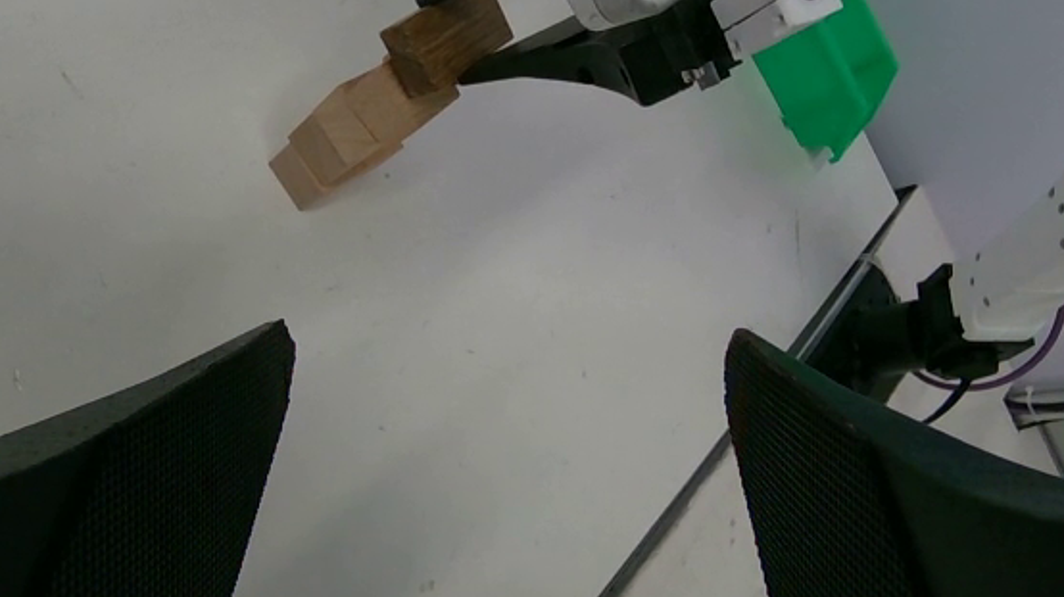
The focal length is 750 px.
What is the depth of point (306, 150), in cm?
36.2
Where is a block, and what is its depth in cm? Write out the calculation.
Position in the image: (448, 35)
Edge pixels: (432, 6), (464, 71)
Span in pixels = sqrt((464 - 432)^2 + (71 - 6)^2) = 72 px
Physical span: about 2.8 cm
Depth = focal length * physical span / span in pixels = 750 * 2.8 / 72 = 29.2 cm
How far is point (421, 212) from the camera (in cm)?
44.2
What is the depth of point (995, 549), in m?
0.060
